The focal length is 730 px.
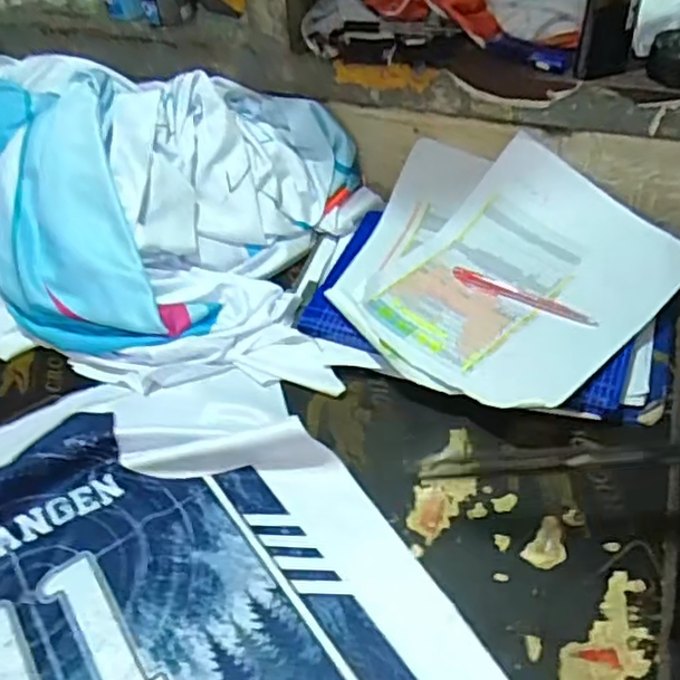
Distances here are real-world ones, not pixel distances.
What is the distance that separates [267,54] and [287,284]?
0.743 ft

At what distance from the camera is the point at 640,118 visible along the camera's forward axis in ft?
2.161

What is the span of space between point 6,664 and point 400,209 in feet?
1.718

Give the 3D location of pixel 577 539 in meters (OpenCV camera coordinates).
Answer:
(0.175, 0.147, 0.535)

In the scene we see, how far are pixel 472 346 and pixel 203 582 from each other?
0.296 m

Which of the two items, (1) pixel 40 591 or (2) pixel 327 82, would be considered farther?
(2) pixel 327 82

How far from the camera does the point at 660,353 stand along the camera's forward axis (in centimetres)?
65.2

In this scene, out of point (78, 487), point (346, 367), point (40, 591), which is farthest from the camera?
point (346, 367)

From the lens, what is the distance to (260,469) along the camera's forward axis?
0.589 meters

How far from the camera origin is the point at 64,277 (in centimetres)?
68.0

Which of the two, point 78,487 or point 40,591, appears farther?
point 78,487

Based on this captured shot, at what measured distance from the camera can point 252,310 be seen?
0.688m

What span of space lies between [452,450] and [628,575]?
6.25 inches

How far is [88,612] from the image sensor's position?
20.41 inches

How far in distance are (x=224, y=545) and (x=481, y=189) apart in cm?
43.2

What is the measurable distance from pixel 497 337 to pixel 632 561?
21.3 cm

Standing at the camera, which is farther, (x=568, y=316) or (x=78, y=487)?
(x=568, y=316)

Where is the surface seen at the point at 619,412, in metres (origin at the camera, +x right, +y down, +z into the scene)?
(0.231, 0.060, 0.606)

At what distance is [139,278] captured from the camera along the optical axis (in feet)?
2.197

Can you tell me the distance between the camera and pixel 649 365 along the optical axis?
634 millimetres

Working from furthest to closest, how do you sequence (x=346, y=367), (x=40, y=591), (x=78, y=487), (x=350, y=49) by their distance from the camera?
1. (x=350, y=49)
2. (x=346, y=367)
3. (x=78, y=487)
4. (x=40, y=591)

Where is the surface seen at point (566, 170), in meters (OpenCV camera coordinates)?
(0.220, -0.165, 0.716)

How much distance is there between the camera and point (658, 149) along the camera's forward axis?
67.2 cm
